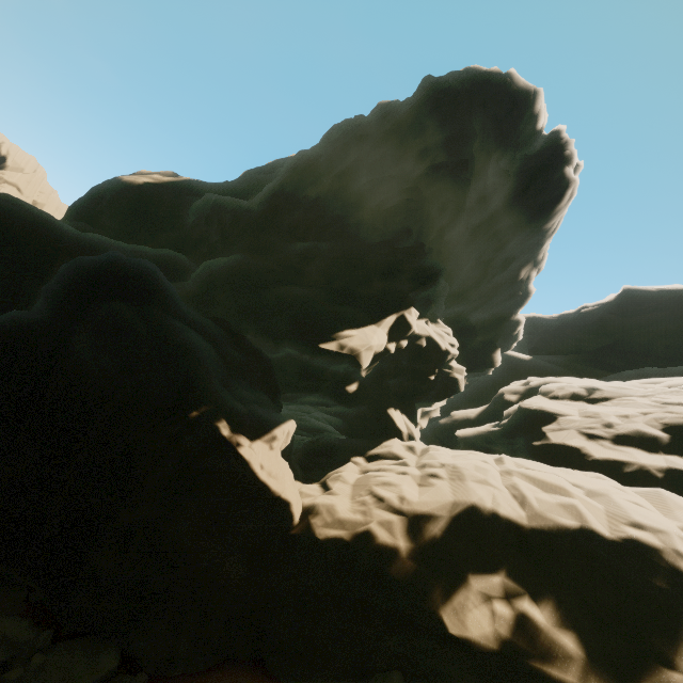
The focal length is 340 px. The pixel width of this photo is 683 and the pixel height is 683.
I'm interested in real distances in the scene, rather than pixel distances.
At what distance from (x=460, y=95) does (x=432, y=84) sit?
3518 mm

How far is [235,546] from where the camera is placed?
902 cm

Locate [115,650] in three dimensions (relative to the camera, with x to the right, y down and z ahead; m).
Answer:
(-5.57, 7.63, 8.43)

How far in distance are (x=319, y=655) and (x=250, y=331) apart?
33.9ft

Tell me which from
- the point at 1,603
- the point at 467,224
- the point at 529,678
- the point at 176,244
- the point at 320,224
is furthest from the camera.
the point at 176,244

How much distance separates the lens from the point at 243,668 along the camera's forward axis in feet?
29.1

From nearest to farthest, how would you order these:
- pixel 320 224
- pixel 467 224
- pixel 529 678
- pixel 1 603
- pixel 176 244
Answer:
pixel 529 678
pixel 1 603
pixel 320 224
pixel 467 224
pixel 176 244

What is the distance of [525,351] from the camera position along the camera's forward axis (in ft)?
172

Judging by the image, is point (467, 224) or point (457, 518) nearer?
point (457, 518)

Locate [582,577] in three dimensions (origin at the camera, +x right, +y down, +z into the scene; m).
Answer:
(5.87, 5.76, 8.33)

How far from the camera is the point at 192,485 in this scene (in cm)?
966

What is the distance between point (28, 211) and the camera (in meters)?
13.6

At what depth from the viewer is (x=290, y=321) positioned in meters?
12.4

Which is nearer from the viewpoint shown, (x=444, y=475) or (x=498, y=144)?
(x=444, y=475)

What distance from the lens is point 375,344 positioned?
1245 cm

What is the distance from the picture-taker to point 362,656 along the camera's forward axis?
27.2 ft

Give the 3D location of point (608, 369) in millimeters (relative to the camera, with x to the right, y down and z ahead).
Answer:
(30530, 3230, 39000)

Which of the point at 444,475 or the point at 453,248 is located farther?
the point at 453,248

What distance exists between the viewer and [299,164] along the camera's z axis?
21531 millimetres

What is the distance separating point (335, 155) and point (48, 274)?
15.7 metres

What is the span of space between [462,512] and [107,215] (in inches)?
1364

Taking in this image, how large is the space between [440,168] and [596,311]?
36.1 metres

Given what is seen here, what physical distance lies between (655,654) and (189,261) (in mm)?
22264
